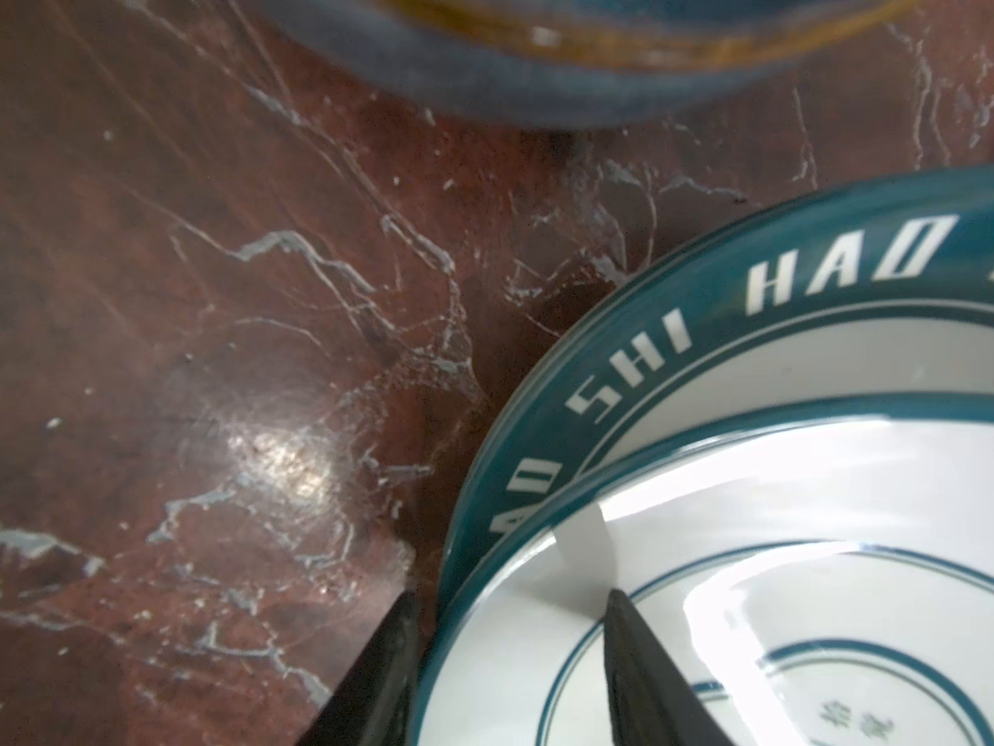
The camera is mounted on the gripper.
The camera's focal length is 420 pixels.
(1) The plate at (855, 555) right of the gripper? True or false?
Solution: true
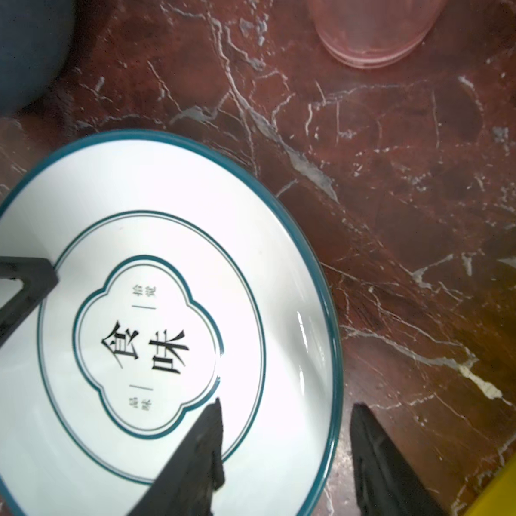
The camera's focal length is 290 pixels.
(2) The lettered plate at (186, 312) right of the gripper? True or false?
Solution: false
